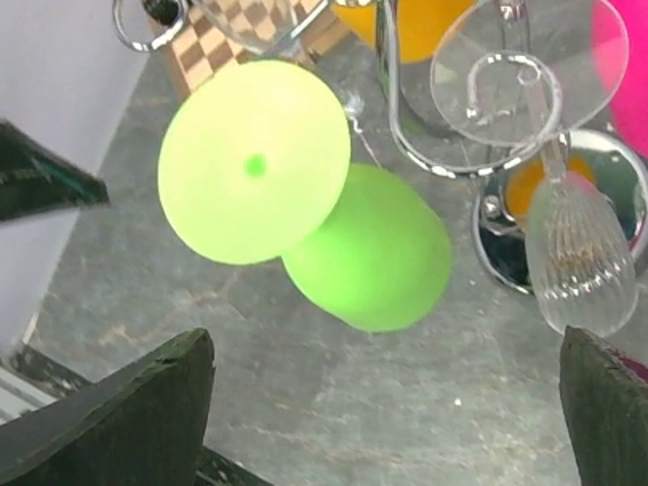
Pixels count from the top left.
### Which would the camera see as farther away: point [508, 454] or point [42, 400]?
Point [42, 400]

### How far off is point [327, 63] from point [32, 101]?
About 37.6 centimetres

### distance from camera to point [124, 462]?
About 10.2 centimetres

### Could you estimate how far point [309, 434] is from the camera?
About 59.1 centimetres

### Estimate, in the real 3D scene, the distance from point [508, 454] to point [605, 56].
About 36.9 centimetres

### distance from camera to point [327, 63]?
About 71.8 centimetres

### how far apart point [309, 434] and point [42, 400]
About 35.6 centimetres

### For this image, determine the depth of point [32, 101].
About 86.0 centimetres

